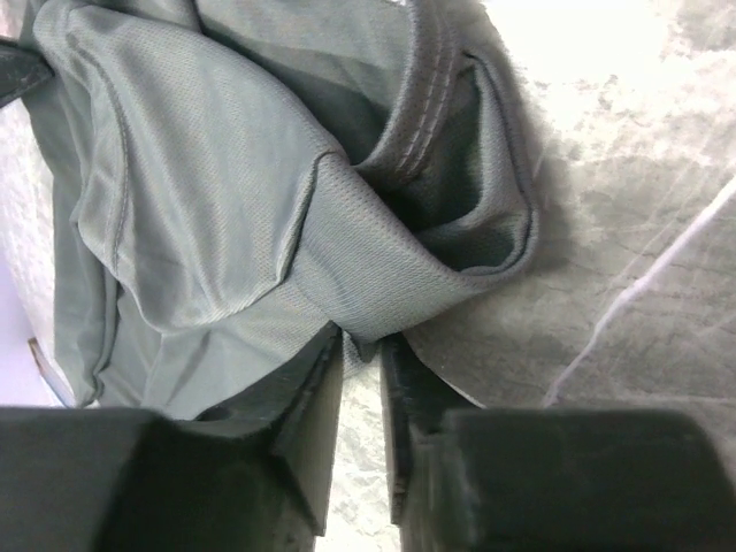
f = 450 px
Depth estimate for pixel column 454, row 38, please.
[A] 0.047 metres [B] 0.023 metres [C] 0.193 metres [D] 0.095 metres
[D]

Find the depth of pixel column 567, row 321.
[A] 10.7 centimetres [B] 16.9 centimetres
[A]

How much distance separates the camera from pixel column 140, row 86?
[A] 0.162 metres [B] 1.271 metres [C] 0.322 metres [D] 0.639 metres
[A]

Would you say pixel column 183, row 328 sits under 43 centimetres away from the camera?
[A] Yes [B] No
[A]

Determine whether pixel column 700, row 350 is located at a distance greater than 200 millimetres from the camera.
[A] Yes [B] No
[B]

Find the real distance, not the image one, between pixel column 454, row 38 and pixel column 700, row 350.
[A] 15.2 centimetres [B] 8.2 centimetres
[B]

